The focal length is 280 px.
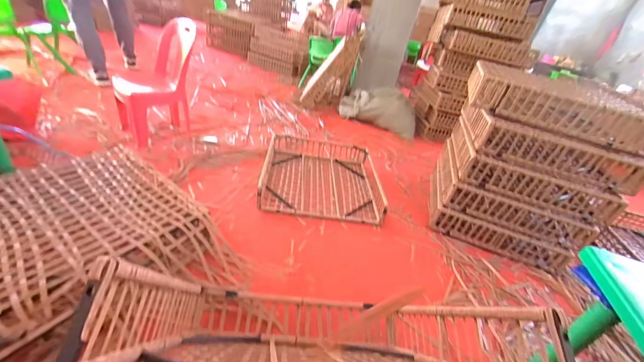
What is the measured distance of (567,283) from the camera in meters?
1.348

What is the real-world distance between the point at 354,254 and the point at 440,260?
16.95 inches

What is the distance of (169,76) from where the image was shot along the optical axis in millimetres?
2056

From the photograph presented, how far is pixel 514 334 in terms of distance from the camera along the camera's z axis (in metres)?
1.065

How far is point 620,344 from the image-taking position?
1051 millimetres

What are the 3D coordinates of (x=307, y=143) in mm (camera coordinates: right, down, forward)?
(-107, -280, 2113)

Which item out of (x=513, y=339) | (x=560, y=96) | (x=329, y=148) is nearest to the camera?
(x=513, y=339)

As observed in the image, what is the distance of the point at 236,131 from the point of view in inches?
92.36

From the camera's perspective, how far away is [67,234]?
1.028 metres

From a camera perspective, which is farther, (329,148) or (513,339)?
(329,148)

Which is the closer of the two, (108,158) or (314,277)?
(314,277)

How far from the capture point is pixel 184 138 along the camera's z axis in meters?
2.150

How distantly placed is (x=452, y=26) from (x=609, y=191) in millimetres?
1834

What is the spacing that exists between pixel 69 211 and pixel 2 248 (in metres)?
0.210

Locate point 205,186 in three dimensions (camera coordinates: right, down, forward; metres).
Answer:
(-0.678, 0.034, 1.646)

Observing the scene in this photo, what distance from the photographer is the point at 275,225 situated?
1.416 meters

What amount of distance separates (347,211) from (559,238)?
1.014 metres

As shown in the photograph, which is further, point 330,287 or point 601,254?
point 330,287

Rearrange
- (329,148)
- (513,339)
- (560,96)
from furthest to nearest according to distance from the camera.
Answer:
(329,148) → (560,96) → (513,339)

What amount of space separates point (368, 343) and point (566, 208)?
1099 millimetres

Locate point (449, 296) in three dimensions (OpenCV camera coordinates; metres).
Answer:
(0.535, 0.487, 1.187)

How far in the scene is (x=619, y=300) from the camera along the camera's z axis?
0.659 meters

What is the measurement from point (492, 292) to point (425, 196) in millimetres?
718
